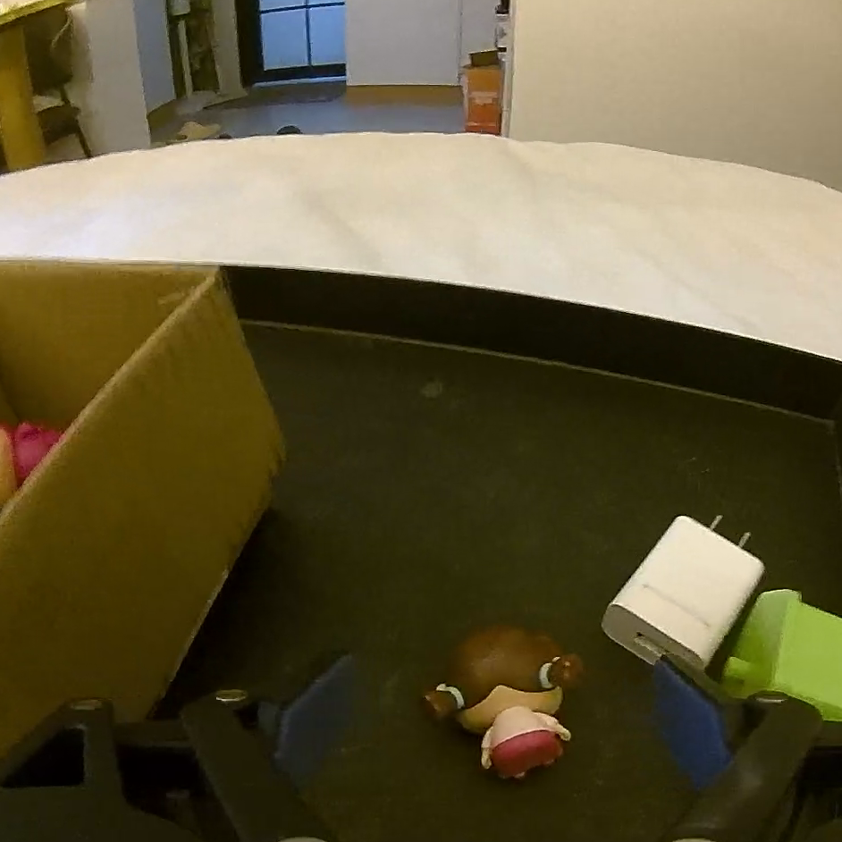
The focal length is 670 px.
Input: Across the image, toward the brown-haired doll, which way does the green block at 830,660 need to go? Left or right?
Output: left
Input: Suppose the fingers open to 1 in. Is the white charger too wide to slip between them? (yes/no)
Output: yes
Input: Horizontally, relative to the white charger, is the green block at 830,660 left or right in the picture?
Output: right
